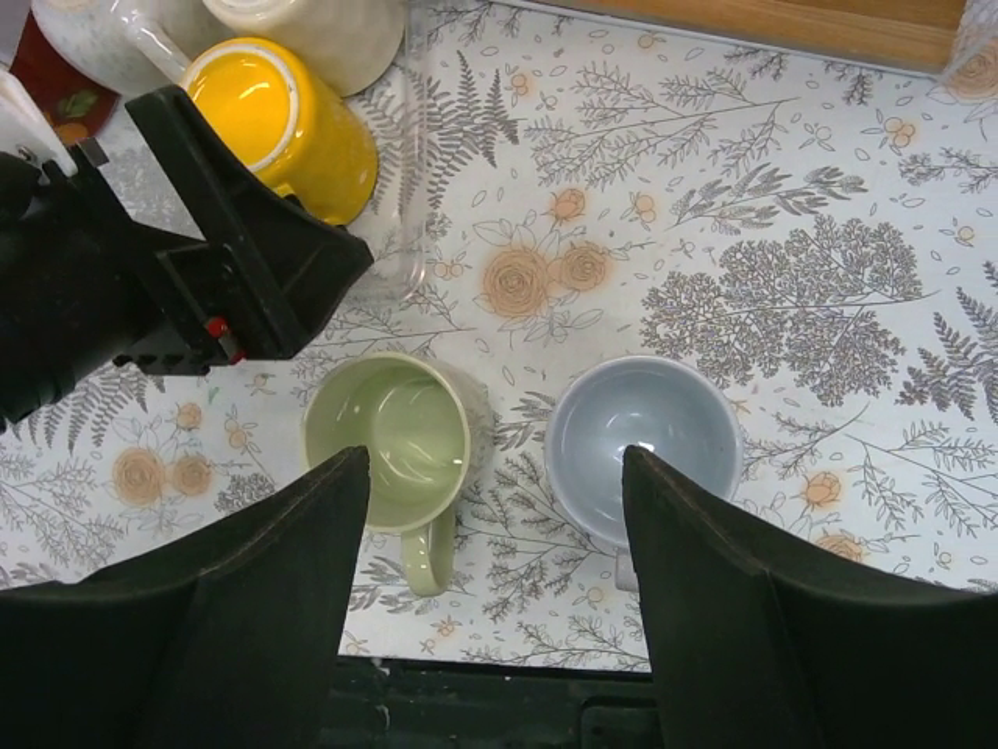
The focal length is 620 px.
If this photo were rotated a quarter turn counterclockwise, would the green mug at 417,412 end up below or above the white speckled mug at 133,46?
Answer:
Above.
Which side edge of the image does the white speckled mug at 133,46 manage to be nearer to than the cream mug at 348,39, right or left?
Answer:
Left.
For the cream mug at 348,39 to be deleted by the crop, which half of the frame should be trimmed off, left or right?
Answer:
Left.
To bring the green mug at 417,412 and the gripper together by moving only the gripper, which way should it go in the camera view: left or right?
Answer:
Left.
